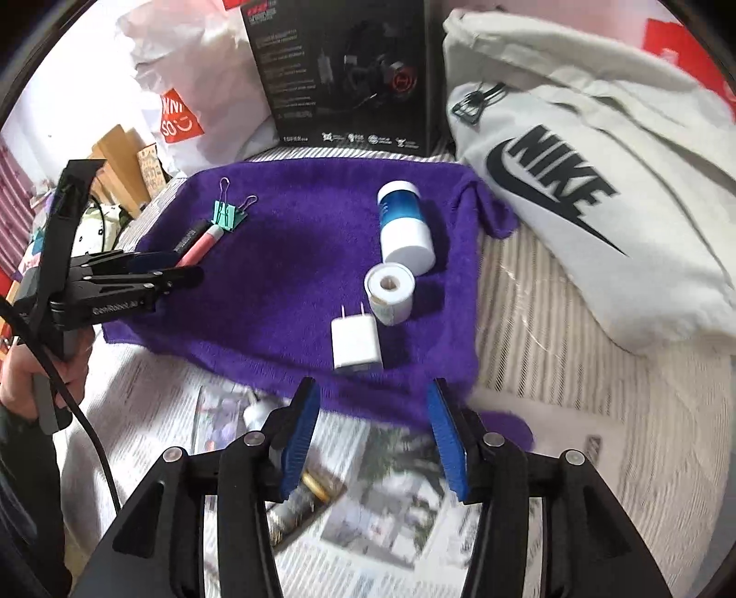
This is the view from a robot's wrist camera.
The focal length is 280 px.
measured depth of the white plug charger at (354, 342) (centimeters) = 15.6
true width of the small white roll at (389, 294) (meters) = 0.028
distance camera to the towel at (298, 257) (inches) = 8.9
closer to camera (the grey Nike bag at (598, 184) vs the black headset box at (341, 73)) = grey Nike bag
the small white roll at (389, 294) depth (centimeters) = 16.4
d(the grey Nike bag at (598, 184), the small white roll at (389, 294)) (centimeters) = 15.8
